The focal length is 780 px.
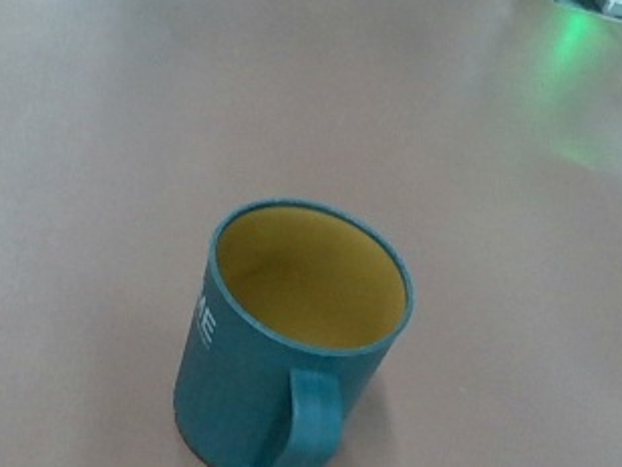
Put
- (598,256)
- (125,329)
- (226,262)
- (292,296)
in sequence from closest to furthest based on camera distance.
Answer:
(226,262)
(292,296)
(125,329)
(598,256)

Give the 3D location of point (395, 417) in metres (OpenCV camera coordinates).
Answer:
(0.040, 0.088, 0.372)

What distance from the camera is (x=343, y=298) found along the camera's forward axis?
1.042 ft

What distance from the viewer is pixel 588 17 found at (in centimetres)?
86.2

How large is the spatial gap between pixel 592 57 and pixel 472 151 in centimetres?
27.3

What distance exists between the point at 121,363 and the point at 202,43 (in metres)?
0.309

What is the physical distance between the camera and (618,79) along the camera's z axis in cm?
75.9

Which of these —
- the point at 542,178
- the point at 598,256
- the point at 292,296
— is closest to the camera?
the point at 292,296

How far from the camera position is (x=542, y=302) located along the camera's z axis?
473 millimetres

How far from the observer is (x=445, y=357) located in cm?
41.2

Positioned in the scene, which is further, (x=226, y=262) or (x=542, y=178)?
(x=542, y=178)

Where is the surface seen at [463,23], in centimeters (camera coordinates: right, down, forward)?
(14.0, -19.4, 75.4)

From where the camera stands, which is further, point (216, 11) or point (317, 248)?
point (216, 11)

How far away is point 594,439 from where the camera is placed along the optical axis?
40.2cm

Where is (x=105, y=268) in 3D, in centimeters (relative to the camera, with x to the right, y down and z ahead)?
(-10.4, 1.8, 38.5)

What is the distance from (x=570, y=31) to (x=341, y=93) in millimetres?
340

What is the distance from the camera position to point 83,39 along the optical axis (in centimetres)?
53.8

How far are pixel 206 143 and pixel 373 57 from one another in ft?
0.700

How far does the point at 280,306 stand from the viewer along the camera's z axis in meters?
0.330

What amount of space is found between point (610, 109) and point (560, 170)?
0.465ft

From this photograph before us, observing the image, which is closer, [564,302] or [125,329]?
[125,329]

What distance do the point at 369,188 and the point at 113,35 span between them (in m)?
0.214

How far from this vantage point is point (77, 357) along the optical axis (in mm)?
340
